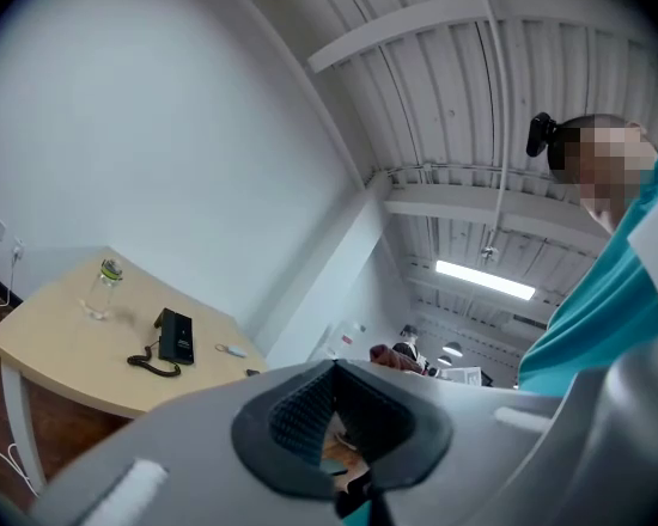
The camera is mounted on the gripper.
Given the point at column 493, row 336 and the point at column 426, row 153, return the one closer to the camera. point at column 426, row 153
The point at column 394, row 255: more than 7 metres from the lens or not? No.
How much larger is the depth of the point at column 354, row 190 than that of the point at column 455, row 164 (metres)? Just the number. 0.55
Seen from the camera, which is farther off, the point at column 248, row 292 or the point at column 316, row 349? point at column 316, row 349
